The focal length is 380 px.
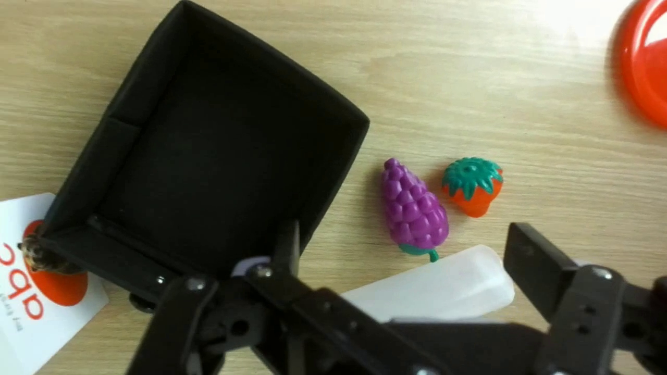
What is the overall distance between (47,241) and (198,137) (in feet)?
0.369

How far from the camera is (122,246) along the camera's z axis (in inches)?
10.26

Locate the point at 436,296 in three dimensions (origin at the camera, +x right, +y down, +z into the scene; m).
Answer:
(0.078, 0.081, 0.290)

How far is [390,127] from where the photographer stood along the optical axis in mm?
309

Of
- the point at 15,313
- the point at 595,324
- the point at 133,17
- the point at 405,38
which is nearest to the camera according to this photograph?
the point at 595,324

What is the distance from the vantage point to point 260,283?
0.109 m

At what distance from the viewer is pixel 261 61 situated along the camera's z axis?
9.74 inches

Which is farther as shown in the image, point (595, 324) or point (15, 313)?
point (15, 313)

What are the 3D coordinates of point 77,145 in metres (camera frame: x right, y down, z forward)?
(-0.180, -0.031, 0.270)

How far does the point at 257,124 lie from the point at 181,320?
21.2 centimetres

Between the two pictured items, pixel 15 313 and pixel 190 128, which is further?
pixel 190 128

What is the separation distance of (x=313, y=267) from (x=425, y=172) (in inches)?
4.79

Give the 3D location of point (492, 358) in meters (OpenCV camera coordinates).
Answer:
(0.035, 0.037, 0.084)

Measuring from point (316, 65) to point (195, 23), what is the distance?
95 millimetres

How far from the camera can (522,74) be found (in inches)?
12.79

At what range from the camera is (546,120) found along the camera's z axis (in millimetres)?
334

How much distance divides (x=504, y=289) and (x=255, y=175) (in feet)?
0.682

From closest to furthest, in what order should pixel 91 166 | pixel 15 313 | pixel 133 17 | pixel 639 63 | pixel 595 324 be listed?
pixel 595 324, pixel 15 313, pixel 91 166, pixel 133 17, pixel 639 63

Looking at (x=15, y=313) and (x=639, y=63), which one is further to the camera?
(x=639, y=63)

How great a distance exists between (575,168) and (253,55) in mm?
294

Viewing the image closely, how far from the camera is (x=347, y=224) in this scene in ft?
1.021

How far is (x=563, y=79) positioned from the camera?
13.09 inches

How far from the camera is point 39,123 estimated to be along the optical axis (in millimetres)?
265
